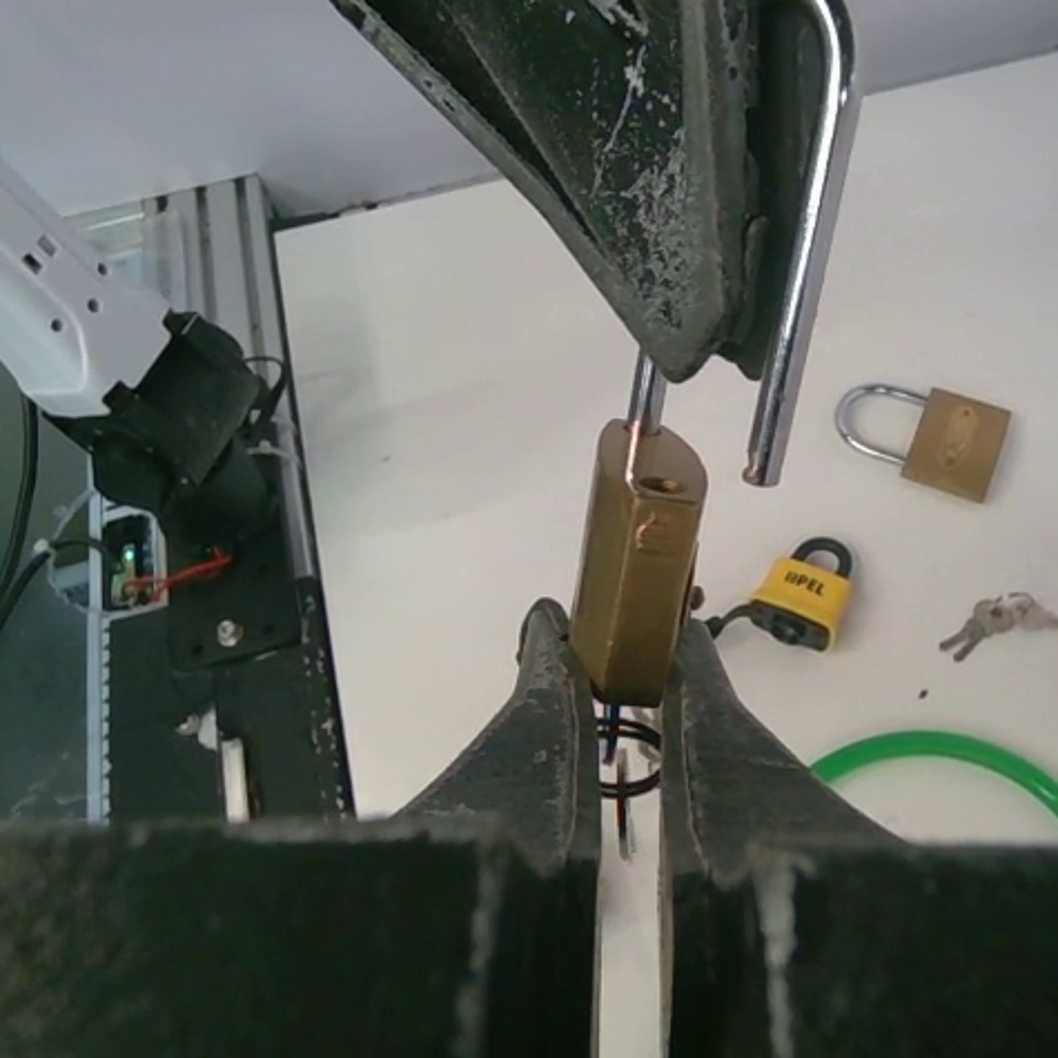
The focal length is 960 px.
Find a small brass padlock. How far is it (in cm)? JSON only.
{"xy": [949, 462], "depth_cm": 56.7}
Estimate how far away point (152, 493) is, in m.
0.488
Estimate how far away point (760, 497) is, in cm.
57.5
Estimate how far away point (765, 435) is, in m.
0.111
